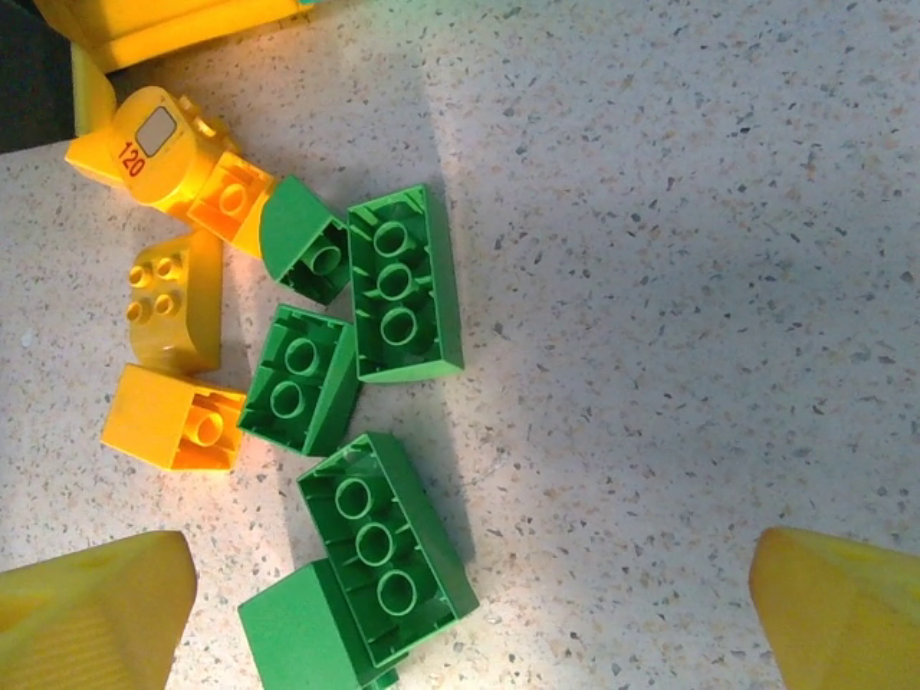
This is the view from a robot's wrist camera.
<question>From the viewpoint of someone looking back toward the camera, is the yellow brick at (x=174, y=423) on their right or left?</question>
<answer>right</answer>
<question>If someone looks at a mirrored copy of this photo, which side, left or right, should they search for the yellow brick at (x=174, y=423)?</question>
<answer>right</answer>
